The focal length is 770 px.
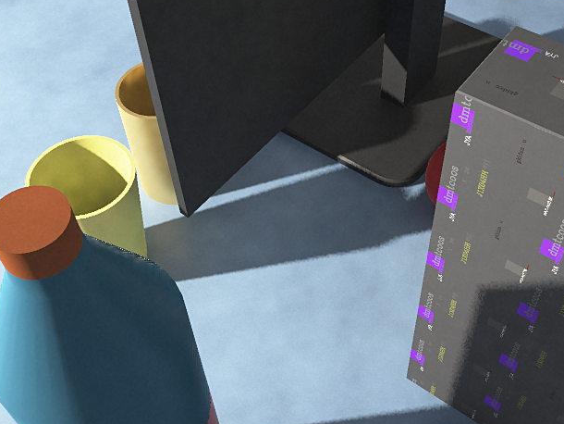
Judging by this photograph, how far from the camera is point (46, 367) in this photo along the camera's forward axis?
0.287m

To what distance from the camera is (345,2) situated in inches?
23.28

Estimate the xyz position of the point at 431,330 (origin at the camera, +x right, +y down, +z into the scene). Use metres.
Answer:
(0.095, 0.075, 0.490)

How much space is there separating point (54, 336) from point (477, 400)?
0.324 m

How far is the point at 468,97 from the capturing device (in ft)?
1.113

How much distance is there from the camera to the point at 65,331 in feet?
0.924

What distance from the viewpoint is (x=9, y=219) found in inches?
10.43

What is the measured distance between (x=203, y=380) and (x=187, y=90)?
196 mm

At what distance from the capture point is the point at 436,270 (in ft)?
1.450

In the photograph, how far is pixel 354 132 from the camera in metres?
0.699

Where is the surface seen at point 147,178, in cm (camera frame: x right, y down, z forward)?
(-11.4, -2.9, 65.3)

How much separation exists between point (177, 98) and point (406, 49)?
0.261 m

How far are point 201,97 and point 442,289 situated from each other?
194 millimetres

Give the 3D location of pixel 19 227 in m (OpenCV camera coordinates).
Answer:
(-0.090, 0.005, 0.263)

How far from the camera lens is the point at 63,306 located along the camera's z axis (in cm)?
27.8

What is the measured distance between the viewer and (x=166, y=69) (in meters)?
0.458
